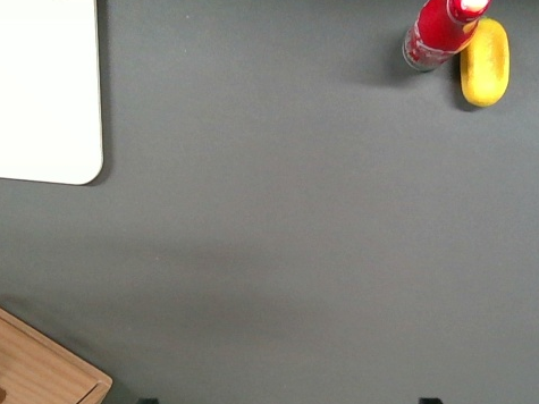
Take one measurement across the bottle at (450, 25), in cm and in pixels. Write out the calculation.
Real span ≈ 4.8 cm
Edge pixels: (422, 8), (470, 37)
Span in pixels = √((470 − 422)² + (37 − 8)²) = 56 px
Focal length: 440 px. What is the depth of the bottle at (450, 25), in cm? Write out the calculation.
Depth = focal length × real span / span in pixels = 440 × 4.8 / 56 = 37.7 cm
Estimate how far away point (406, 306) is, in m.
0.563
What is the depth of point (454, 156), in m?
0.510
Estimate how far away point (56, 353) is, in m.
0.594
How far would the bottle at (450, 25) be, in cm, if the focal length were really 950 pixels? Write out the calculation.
Depth = focal length × real span / span in pixels = 950 × 4.8 / 56 = 81.4 cm
